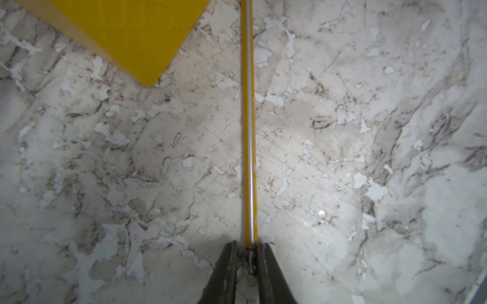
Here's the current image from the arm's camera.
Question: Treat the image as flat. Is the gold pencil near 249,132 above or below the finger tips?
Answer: In the image, the gold pencil near 249,132 is above the finger tips.

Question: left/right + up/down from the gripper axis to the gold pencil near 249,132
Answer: In gripper coordinates, pointing the fingers straight at the gold pencil near 249,132 calls for a shift of 0.002 m to the right and 0.053 m up.

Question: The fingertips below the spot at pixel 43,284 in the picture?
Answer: No.

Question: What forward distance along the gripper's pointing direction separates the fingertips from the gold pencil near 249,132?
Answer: The approach depth from the fingertips to the gold pencil near 249,132 is about 0.036 m.

